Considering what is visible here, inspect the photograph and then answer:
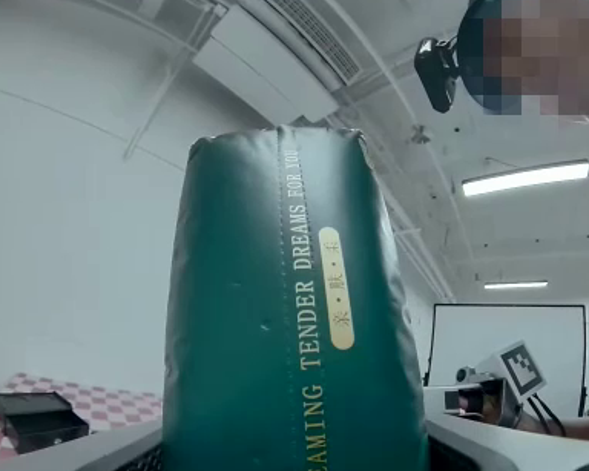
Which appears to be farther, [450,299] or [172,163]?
[450,299]

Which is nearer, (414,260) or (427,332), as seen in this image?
(414,260)

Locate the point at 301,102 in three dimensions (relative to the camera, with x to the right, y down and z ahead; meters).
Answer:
(0.050, -1.026, 1.750)

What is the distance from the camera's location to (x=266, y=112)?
6.132 ft

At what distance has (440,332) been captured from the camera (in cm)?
156.7

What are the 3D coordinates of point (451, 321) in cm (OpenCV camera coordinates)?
(127.5, 62.5, 155.3)

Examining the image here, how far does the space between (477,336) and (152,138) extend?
2697mm

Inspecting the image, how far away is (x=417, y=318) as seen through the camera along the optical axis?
3.940 meters

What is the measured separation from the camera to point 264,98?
1771 millimetres

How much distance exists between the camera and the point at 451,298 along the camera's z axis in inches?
171.97

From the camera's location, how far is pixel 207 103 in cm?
179.0

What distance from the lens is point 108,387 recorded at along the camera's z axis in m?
0.838

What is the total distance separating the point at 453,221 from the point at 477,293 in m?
1.918

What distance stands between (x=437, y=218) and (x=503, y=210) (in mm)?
1117

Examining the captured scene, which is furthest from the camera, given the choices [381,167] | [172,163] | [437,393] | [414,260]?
[414,260]

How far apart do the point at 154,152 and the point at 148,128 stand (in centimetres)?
19.2

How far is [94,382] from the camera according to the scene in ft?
2.626
